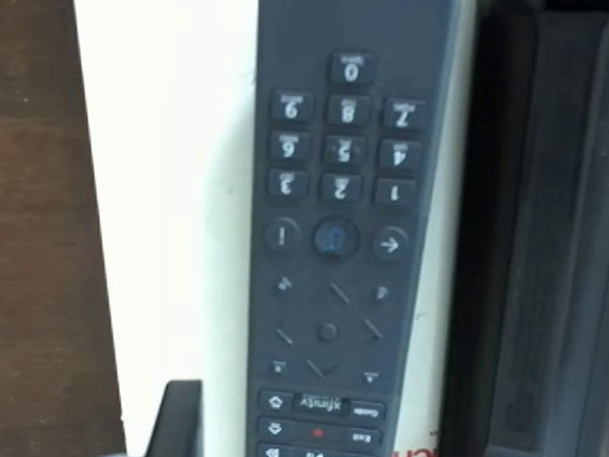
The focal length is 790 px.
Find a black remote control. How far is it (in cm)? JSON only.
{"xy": [356, 11], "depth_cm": 17.9}
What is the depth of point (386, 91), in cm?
18.6
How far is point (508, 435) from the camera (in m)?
0.226
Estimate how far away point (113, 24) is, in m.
0.203
